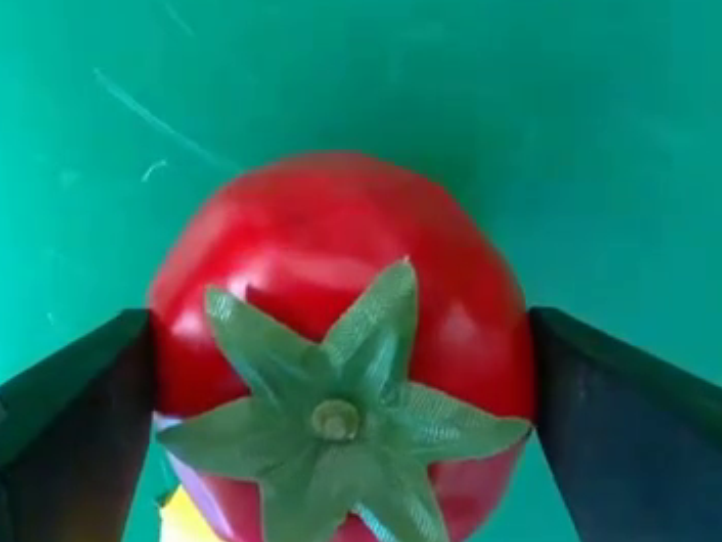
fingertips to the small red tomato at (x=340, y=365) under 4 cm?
Yes
